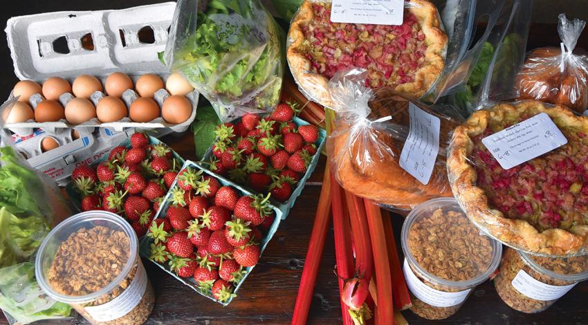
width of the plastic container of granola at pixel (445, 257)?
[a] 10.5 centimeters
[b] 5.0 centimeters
[a]
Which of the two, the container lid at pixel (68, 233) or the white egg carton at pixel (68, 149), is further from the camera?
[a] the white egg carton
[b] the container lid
[a]
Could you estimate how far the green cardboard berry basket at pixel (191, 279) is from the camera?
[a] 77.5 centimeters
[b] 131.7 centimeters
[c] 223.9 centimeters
[a]
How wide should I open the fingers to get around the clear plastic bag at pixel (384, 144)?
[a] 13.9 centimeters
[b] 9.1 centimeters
[a]
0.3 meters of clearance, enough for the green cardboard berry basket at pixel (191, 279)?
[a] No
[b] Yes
[b]
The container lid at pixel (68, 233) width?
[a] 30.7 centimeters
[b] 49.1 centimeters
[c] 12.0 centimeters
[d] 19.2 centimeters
[c]
